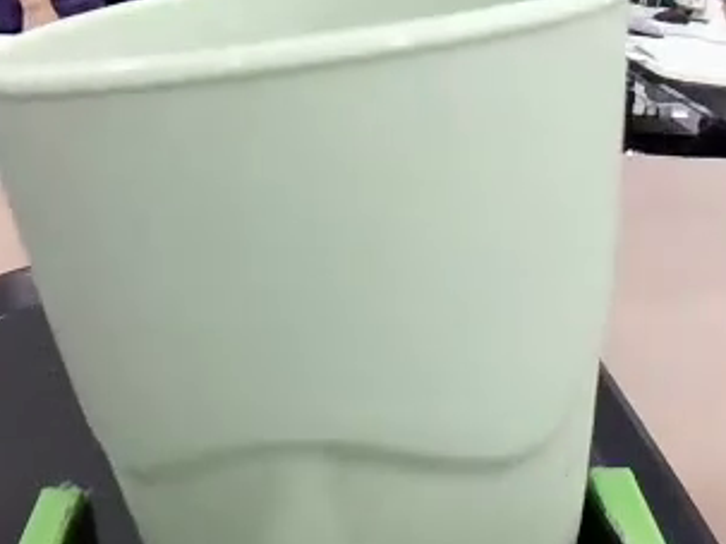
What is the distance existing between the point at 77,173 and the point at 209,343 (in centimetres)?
2.1

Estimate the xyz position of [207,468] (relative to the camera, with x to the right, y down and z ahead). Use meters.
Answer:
(-0.017, 0.022, 0.093)

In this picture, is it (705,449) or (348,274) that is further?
(705,449)

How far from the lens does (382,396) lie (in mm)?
86

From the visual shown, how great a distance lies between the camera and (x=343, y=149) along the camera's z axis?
0.072m

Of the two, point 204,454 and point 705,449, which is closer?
point 204,454

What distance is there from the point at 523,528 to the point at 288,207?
5.5cm

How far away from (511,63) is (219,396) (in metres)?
0.043

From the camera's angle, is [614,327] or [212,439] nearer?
[212,439]

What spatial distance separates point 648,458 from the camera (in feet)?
0.904

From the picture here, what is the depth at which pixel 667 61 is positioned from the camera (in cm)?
171.0

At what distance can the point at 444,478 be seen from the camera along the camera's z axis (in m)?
0.093

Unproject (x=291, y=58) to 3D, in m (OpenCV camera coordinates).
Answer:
(-0.006, -0.017, 0.068)

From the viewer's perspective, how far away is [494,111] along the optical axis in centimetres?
7.6

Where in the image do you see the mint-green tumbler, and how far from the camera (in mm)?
[315,341], 82 mm

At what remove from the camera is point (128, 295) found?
83mm

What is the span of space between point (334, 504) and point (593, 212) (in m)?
0.043

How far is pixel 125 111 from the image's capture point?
0.072m
